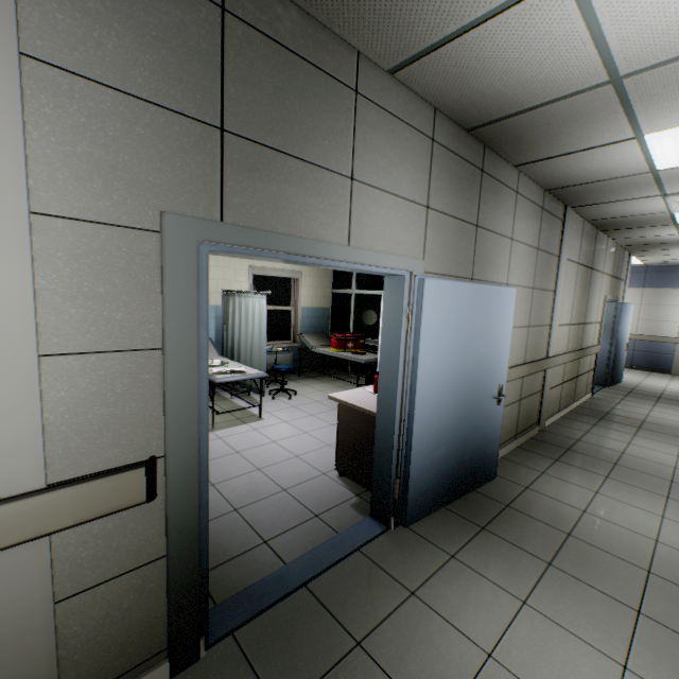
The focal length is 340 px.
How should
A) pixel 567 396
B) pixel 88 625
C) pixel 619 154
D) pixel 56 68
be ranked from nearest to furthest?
pixel 56 68, pixel 88 625, pixel 619 154, pixel 567 396

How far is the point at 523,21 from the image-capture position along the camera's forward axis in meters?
1.70

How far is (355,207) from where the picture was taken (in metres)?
2.12

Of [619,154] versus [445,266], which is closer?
[445,266]

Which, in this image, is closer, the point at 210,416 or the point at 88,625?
the point at 88,625

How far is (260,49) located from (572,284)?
5.69 m

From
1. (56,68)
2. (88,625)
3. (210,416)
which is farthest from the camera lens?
(210,416)

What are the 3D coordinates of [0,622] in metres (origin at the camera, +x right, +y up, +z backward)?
(-1.20, -1.00, -1.20)

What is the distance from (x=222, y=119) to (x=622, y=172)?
404 centimetres

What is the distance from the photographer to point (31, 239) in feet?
3.71

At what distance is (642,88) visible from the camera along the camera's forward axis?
217 cm

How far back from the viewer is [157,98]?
52.8 inches

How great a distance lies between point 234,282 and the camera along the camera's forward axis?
6879mm

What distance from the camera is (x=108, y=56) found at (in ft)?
4.02

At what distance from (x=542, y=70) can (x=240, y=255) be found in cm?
213

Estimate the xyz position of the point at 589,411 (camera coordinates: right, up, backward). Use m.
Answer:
(4.63, -1.33, -6.30)

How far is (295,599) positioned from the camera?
2111 millimetres

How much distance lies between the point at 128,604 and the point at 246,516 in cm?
142

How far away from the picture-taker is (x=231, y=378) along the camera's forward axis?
4.62 m

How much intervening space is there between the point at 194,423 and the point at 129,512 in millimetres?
438

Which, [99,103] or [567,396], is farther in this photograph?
[567,396]

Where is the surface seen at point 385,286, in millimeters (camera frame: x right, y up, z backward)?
(363, 413, -2672)

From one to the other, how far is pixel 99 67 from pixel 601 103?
2970mm
